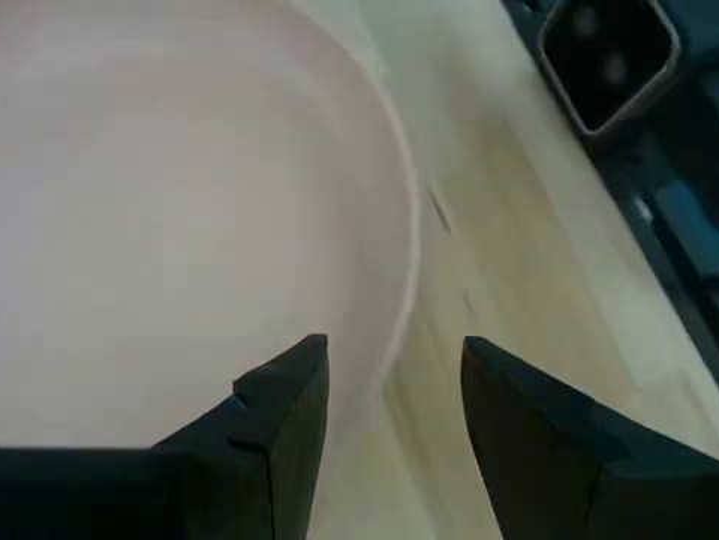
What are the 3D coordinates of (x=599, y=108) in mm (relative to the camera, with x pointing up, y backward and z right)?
(51, -156, 75)

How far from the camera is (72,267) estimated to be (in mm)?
159

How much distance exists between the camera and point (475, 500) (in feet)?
0.468

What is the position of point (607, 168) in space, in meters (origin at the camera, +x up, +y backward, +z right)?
(0.035, -0.171, 0.085)

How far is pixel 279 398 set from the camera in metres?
0.072

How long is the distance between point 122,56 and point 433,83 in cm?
11.8

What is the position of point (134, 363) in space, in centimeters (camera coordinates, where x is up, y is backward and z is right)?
(-3.0, -15.0, -7.2)

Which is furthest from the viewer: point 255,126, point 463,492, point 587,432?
point 255,126

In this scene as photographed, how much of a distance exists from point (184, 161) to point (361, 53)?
0.079 metres

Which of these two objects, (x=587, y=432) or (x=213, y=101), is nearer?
(x=587, y=432)

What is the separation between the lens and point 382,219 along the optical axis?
0.156m

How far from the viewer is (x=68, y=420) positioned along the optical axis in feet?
0.476

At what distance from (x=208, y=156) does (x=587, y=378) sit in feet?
0.480

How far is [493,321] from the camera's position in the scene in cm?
15.8

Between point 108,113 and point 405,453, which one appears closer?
point 405,453

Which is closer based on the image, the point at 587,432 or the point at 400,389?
the point at 587,432

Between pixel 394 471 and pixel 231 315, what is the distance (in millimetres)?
70

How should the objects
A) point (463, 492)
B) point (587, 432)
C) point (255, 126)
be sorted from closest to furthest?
point (587, 432)
point (463, 492)
point (255, 126)

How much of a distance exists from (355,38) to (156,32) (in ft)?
0.247

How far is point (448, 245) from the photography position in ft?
0.544

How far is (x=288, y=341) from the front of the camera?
15.5cm

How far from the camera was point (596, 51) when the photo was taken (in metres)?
0.150

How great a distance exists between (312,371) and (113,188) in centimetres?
12.3
